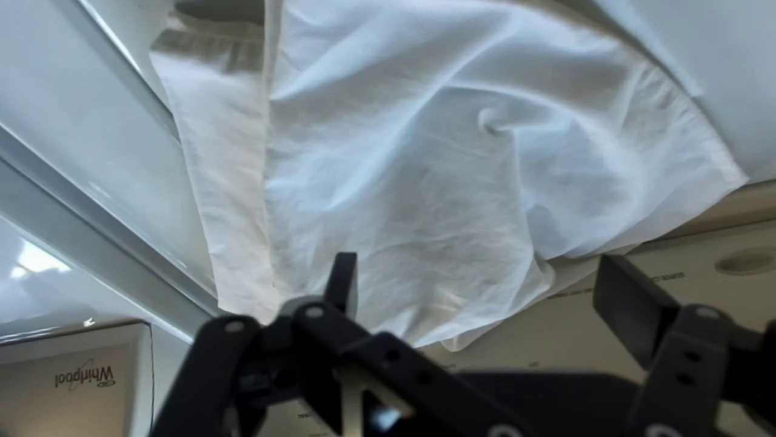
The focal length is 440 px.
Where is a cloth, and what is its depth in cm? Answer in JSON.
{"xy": [401, 164], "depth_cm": 23.9}
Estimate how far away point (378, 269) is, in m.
0.27
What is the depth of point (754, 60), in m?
0.24
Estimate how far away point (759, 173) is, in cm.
30.4
